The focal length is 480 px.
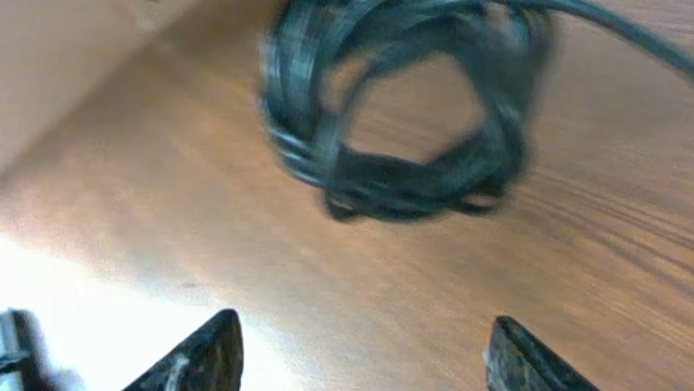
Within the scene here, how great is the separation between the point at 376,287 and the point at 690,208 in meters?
0.19

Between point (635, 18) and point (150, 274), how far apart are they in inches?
17.73

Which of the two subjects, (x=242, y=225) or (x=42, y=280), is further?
(x=42, y=280)

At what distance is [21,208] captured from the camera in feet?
2.09

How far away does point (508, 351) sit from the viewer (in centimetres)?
8.2

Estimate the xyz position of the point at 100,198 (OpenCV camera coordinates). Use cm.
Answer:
(-27.8, 0.3, 55.8)

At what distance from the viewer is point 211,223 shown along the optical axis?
44.1 cm

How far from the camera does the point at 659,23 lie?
33.5 centimetres

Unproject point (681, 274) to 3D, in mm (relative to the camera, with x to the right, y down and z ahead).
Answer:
(171, 40, 240)

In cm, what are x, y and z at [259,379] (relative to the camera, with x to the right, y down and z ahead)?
(-5.6, 12.0, 32.4)

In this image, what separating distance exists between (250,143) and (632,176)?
33.9 centimetres

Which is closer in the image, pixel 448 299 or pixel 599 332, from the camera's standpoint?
pixel 599 332

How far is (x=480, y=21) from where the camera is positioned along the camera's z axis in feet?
0.56

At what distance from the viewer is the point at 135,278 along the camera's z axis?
44.5 centimetres

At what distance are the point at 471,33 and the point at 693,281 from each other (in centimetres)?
17.7

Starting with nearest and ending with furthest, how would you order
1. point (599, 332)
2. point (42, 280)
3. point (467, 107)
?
point (599, 332), point (467, 107), point (42, 280)

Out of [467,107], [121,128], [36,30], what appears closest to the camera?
[467,107]

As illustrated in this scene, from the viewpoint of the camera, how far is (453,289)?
0.968 feet

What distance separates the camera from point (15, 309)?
504 mm

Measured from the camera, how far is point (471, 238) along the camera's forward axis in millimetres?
309

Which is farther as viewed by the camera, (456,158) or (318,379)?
(318,379)

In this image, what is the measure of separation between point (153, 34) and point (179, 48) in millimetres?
110
